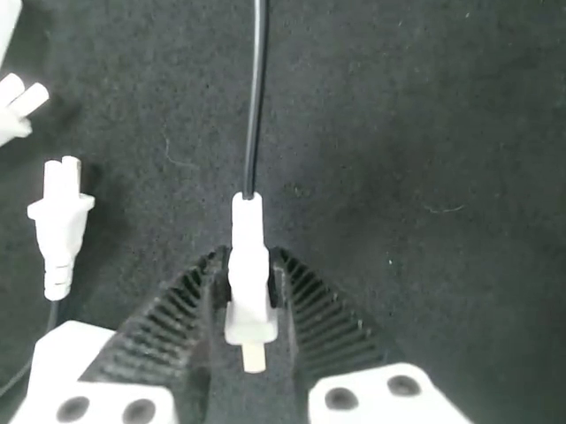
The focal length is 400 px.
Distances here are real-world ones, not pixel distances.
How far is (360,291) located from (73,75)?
0.132 m

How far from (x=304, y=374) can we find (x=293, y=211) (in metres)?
0.075

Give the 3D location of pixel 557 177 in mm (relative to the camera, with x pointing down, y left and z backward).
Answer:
(-10, -99, -143)

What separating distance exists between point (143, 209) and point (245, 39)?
0.073 m

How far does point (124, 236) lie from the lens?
0.502ft

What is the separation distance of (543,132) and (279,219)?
98mm

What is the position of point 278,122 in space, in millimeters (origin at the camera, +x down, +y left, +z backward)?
(-30, 0, -145)

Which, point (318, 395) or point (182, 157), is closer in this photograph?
point (318, 395)

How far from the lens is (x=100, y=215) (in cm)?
15.3

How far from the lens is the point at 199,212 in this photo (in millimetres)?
151

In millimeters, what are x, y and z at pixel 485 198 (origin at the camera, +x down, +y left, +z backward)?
(-3, -74, -145)

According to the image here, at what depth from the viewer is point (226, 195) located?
0.489 ft

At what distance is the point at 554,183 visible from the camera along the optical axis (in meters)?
0.143

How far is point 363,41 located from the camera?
141 millimetres

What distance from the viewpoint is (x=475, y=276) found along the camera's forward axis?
14.8 cm

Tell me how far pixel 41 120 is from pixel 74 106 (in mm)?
14

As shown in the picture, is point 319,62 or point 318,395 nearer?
point 318,395

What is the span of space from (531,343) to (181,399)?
13.5cm

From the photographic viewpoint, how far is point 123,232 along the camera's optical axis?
15.3cm

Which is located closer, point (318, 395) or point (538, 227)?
point (318, 395)

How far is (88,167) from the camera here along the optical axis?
151mm
